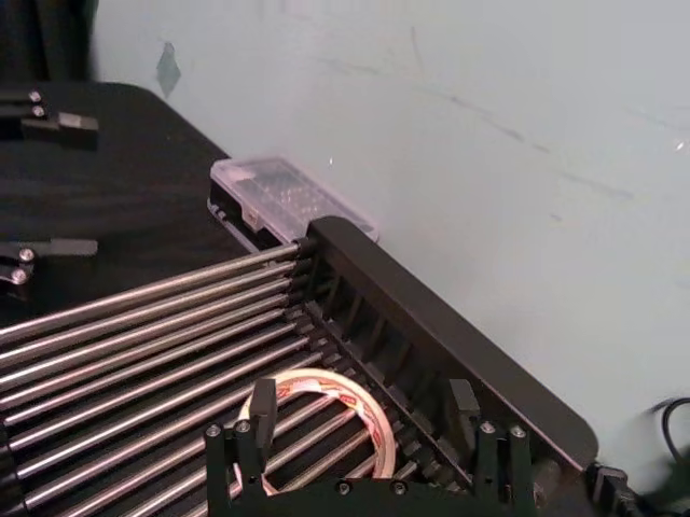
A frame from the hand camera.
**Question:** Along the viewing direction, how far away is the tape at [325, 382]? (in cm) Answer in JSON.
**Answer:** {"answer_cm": 27.7}

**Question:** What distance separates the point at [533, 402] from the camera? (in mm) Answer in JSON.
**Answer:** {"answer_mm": 219}

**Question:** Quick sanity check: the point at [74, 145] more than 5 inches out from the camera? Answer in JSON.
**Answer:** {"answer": true}

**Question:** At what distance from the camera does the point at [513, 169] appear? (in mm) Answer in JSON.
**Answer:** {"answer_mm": 293}

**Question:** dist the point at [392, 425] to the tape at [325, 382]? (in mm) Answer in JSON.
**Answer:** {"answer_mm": 52}

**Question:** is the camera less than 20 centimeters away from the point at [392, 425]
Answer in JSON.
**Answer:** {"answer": false}

